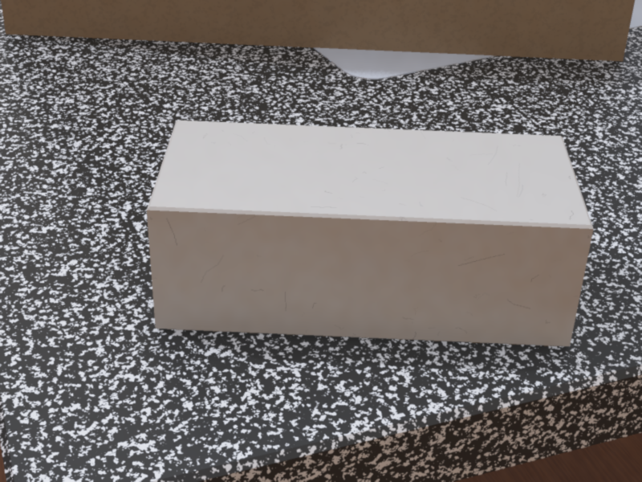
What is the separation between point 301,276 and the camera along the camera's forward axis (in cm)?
30.9

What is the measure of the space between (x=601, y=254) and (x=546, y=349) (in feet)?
0.198

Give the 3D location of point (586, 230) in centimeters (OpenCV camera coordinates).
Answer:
(7.5, -0.3, 29.6)

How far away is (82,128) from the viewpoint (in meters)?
0.431

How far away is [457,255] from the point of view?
0.993ft

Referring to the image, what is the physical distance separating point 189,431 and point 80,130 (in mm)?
186

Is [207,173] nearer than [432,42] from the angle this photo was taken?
Yes

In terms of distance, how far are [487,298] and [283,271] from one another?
61mm

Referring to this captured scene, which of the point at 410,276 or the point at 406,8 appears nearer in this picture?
the point at 410,276

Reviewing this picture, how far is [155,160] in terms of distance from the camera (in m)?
0.411

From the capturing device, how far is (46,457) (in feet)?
0.904

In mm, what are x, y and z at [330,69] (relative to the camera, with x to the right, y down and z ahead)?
(4, -80, 488)

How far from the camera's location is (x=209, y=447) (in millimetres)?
280

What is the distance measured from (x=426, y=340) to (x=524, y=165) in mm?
62

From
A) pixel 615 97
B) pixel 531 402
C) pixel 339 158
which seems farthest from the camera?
pixel 615 97

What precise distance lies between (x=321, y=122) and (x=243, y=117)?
3.3 cm

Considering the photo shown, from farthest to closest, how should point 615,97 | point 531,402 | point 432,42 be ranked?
point 432,42 > point 615,97 > point 531,402

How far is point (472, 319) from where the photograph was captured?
1.033 feet

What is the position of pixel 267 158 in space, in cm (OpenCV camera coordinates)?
(-1.7, -2.5, 32.3)

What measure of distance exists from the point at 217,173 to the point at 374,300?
6.0 centimetres

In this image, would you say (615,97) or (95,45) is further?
(95,45)

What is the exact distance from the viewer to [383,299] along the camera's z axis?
0.312 metres

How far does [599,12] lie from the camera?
0.491m
